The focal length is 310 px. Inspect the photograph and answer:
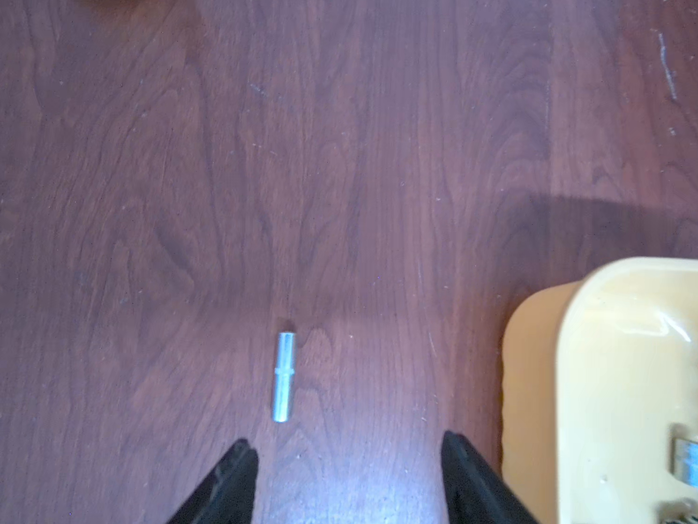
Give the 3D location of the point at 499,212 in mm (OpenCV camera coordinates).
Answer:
(104, -32, 217)

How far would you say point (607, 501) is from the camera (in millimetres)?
198

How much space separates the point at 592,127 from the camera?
232mm

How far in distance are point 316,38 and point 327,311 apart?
0.572 ft

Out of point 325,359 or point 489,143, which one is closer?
point 325,359

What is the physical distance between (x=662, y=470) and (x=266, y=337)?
0.890ft

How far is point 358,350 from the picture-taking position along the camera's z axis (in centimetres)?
19.7

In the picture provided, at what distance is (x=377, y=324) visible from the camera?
20.0cm

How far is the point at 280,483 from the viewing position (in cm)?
18.4

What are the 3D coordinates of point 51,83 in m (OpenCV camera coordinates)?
(-0.183, -0.103, 0.197)

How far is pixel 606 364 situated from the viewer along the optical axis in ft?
0.68

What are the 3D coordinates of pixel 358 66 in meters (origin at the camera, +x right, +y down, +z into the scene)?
(0.007, -0.127, 0.218)

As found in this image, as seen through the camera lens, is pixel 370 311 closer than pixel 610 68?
Yes

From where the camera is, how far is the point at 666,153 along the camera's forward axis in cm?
23.6

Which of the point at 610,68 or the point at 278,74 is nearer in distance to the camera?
the point at 278,74

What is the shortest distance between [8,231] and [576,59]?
39.6cm

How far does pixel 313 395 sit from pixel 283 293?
60mm

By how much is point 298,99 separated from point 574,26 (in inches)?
8.75

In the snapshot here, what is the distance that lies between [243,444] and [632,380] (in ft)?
0.83

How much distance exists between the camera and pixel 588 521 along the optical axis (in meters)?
0.20

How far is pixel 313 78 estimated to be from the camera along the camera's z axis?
214mm

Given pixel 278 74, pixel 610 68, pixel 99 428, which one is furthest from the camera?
pixel 610 68

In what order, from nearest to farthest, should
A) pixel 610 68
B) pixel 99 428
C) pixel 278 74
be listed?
pixel 99 428 < pixel 278 74 < pixel 610 68
